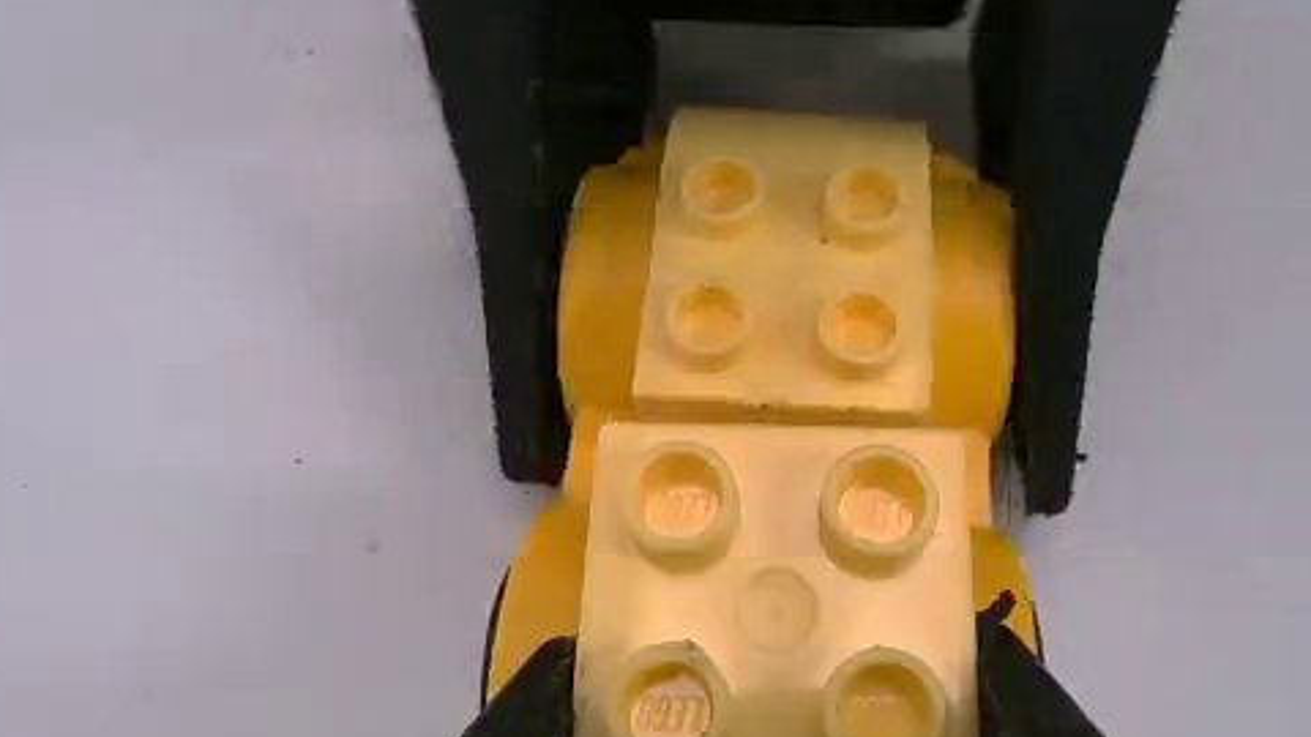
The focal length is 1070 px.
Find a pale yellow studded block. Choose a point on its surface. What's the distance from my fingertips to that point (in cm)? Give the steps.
Where the fingertips would meet: pixel (777, 692), depth ~ 9.5 cm
Pale yellow studded block: pixel (787, 293), depth ~ 11.6 cm
Forward = object depth - fingertip depth = 11.6 - 9.5 = 2.1 cm
Right of the fingertips ~ 0.1 cm
Down from the fingertips ~ -3.6 cm
Distance = sqrt(forward**2 + right**2 + down**2) = sqrt(2.1**2 + 0.1**2 + (-3.6)**2) = 4.2 cm
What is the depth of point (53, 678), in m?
0.138
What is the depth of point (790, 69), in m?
0.185
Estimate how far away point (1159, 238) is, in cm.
17.0
